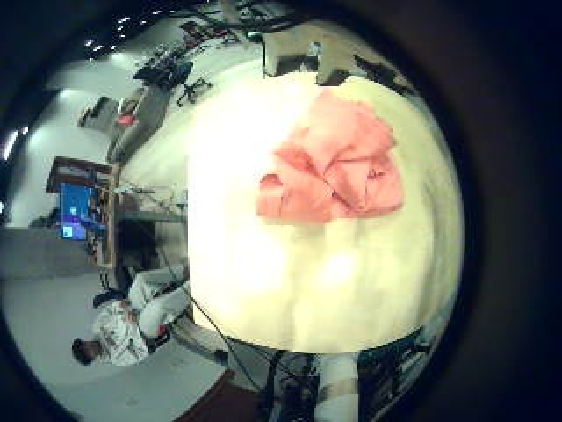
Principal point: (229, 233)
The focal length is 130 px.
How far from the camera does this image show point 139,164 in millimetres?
2189

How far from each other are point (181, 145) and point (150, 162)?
86.3 cm

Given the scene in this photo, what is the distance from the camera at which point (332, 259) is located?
0.650 ft

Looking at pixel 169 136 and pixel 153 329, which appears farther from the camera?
pixel 169 136

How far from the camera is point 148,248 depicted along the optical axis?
1.832 meters

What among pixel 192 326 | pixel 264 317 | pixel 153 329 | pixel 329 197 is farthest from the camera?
pixel 192 326

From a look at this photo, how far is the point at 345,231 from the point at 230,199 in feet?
0.797

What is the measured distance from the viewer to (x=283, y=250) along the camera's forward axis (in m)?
0.242

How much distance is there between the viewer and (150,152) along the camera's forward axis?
199.3 centimetres

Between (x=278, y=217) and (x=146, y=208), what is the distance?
2.146m

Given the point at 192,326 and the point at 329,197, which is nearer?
the point at 329,197

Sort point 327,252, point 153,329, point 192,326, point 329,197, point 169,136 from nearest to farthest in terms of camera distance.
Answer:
1. point 329,197
2. point 327,252
3. point 153,329
4. point 192,326
5. point 169,136

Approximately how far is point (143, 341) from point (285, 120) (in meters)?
1.468

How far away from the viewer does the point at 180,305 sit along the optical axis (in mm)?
867

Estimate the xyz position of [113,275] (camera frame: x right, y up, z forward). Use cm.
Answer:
(-165.1, -58.5, 142.2)

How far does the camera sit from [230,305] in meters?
0.299

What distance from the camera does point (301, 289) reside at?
0.224 meters

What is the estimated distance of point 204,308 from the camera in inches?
13.40

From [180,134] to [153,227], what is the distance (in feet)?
4.723

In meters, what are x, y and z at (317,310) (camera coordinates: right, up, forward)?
(0.173, -0.152, 0.207)

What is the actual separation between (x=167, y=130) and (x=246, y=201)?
2505mm

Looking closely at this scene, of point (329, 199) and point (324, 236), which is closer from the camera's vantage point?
point (329, 199)

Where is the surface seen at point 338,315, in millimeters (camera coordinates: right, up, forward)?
(216, -163, 185)
